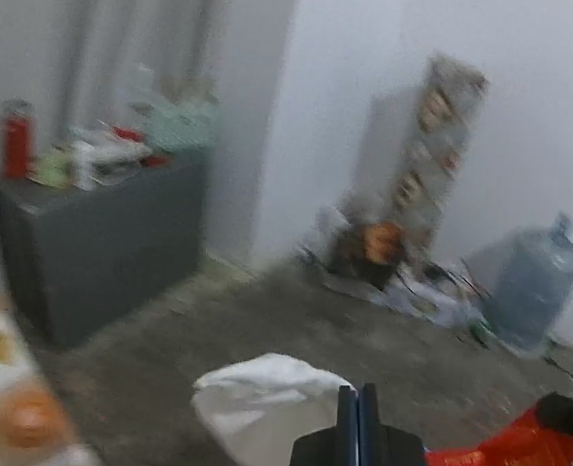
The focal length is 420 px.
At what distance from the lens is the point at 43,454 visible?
267 millimetres

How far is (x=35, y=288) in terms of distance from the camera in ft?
2.815

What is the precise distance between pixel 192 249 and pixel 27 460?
102.0 centimetres

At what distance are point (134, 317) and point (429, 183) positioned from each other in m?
0.997

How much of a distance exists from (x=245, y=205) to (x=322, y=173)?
339 mm

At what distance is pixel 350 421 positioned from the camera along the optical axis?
93 mm

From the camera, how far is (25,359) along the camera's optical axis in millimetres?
345

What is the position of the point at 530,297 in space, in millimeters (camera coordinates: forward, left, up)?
(1212, -796, -192)

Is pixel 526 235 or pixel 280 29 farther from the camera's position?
pixel 526 235

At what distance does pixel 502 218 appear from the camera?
136.2 cm

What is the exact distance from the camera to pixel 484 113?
129.6 centimetres

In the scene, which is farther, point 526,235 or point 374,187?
point 374,187

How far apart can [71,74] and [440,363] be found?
53.01 inches

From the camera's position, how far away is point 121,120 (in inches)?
44.40

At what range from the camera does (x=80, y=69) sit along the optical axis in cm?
102.2

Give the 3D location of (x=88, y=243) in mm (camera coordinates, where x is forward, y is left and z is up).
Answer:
(915, 464, -10)

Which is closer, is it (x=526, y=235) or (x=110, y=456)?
(x=110, y=456)
